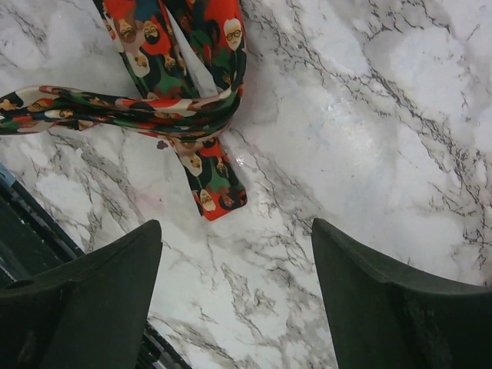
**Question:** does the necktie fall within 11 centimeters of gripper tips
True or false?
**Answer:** true

